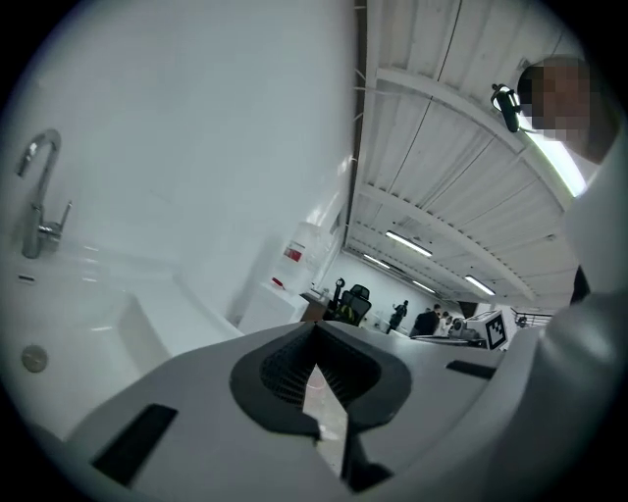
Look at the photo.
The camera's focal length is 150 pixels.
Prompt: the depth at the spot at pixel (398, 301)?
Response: Somewhere near 4717 mm.

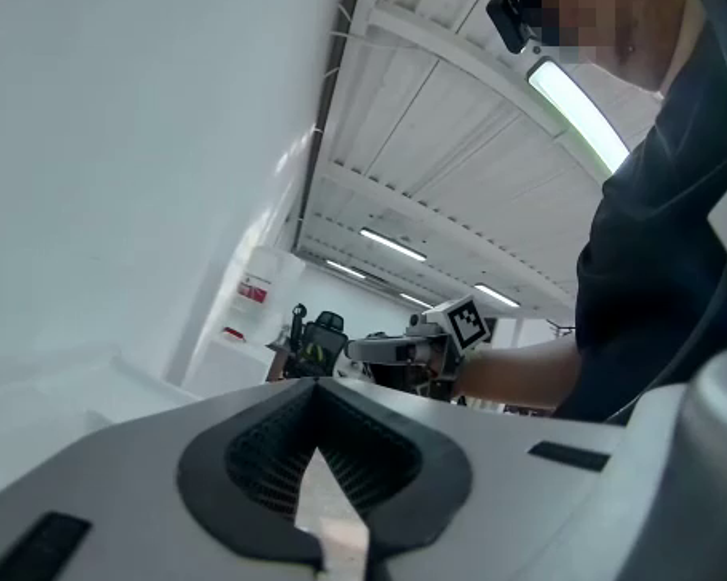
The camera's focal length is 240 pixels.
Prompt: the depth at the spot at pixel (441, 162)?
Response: Somewhere near 2289 mm.

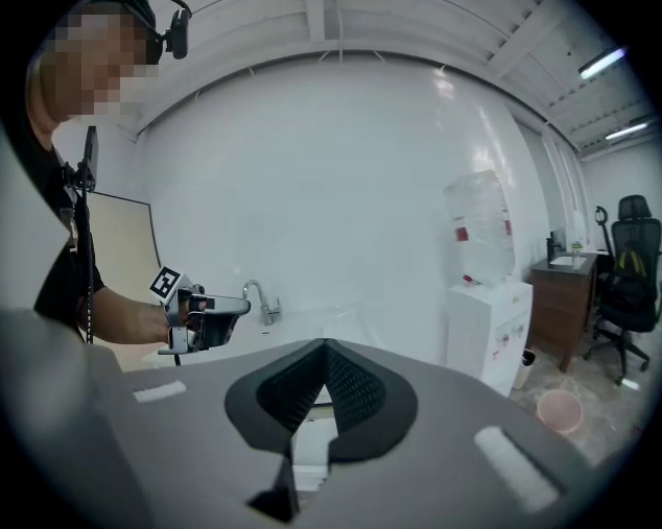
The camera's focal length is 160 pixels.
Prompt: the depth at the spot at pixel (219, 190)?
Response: Somewhere near 825 mm.

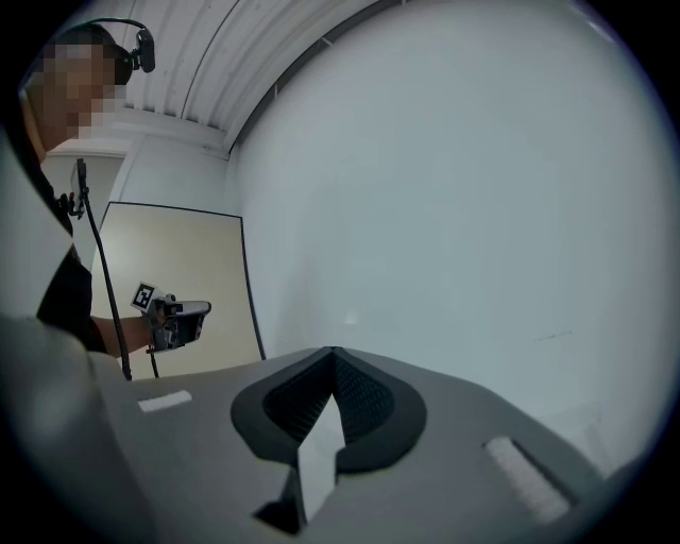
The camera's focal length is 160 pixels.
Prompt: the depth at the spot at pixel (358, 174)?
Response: Somewhere near 448 mm.

